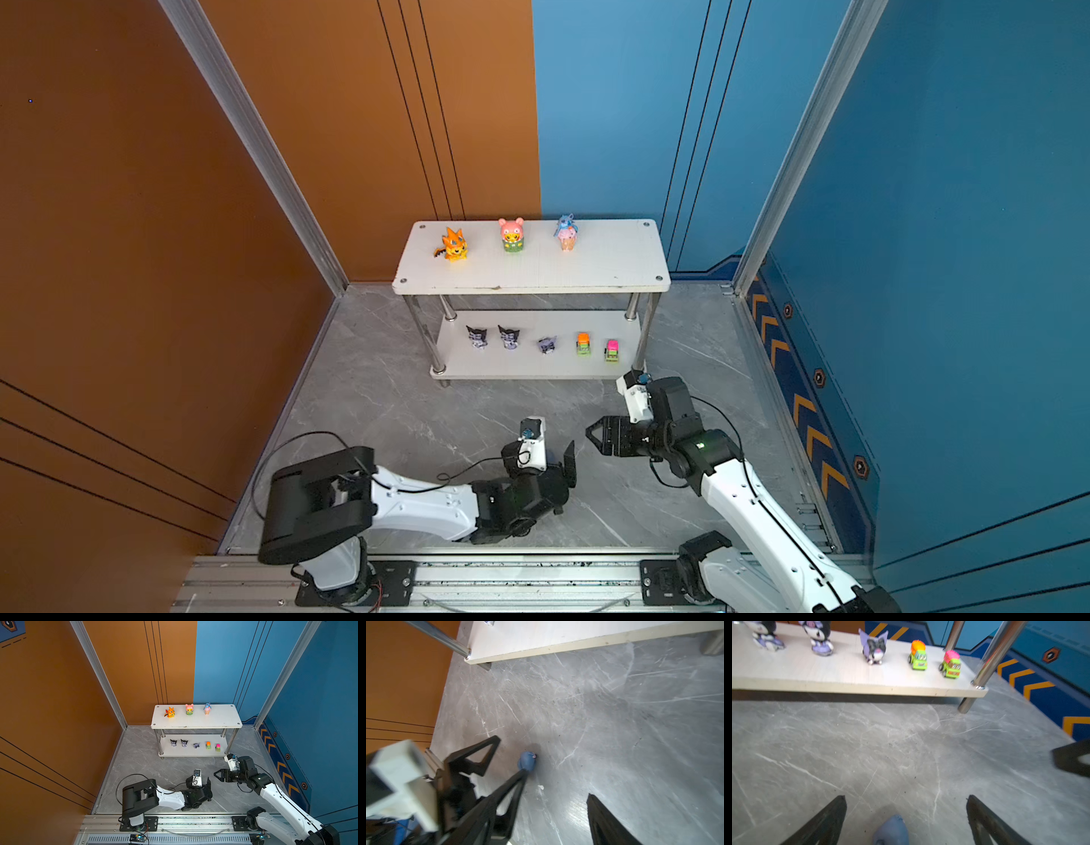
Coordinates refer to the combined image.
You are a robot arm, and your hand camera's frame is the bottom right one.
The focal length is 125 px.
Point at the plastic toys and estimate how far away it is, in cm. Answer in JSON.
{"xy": [917, 658], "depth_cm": 23.7}
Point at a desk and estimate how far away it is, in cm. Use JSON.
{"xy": [906, 747], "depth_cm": 21.7}
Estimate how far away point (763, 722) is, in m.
0.192
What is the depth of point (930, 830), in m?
0.153
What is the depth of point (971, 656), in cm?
63.5
